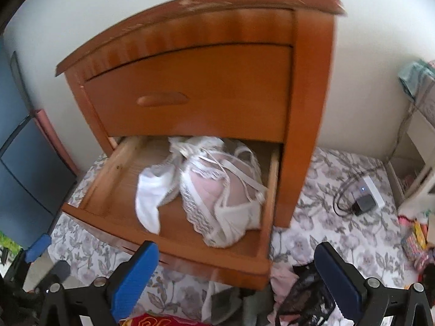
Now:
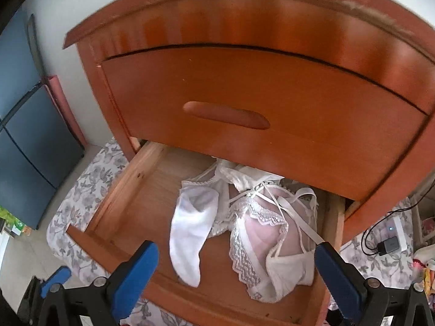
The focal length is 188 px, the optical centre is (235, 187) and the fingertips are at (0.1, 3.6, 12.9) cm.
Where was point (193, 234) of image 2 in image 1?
[154, 193]
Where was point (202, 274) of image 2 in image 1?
[162, 225]
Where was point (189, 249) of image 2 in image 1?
[149, 203]
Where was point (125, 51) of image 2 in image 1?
[98, 73]
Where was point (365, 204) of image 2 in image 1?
[287, 140]
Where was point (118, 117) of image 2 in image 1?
[98, 123]
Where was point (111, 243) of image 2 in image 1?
[100, 217]
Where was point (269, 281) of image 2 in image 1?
[219, 227]
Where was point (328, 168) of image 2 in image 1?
[241, 117]
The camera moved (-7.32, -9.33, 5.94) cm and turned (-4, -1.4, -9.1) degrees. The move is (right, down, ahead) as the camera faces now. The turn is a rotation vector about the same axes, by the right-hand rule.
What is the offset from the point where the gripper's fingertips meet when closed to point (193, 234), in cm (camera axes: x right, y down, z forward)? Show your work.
In image 1: (154, 193)
Lens distortion: small
With the camera's turn undone = (154, 193) rotated by (4, 1.4, 9.1) degrees = (160, 167)
Disparity in y = 167 − 234 = -67 px
Pixels from centre = 167 − 187 = -20 px
Depth = (focal length × move down − pixels from centre × move ahead) ÷ disparity = (188 × (-9.33) − (-20) × 5.94) ÷ (-67) = (-1754.04 − (-118.8)) ÷ (-67) = -1635.24 ÷ (-67) = 24.4 cm
Right of the camera ≈ -5.6 cm
Down from the camera ≈ 6.3 cm
From the fingertips = (right, down, depth) − fingertips = (-5.6, 6.3, 24.4) − (0.1, 3.6, 12.9) = (-5.7, 2.7, 11.5) cm
Between the fingers? no
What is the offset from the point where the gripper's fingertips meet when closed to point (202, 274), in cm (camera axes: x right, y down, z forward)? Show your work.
In image 1: (162, 225)
Lens distortion: small
With the camera's turn undone = (162, 225) rotated by (4, 1.4, 9.1) degrees = (164, 200)
Disparity in y = 200 − 274 = -74 px
Pixels from centre = 200 − 187 = 13 px
Depth = (focal length × move down − pixels from centre × move ahead) ÷ disparity = (188 × (-9.33) − 13 × 5.94) ÷ (-74) = (-1754.04 − 77.22) ÷ (-74) = -1831.26 ÷ (-74) = 24.7 cm
Right of the camera ≈ -4.7 cm
Down from the camera ≈ 12.6 cm
From the fingertips = (right, down, depth) − fingertips = (-4.7, 12.6, 24.7) − (0.1, 3.6, 12.9) = (-4.8, 9.0, 11.8) cm
Between the fingers? no
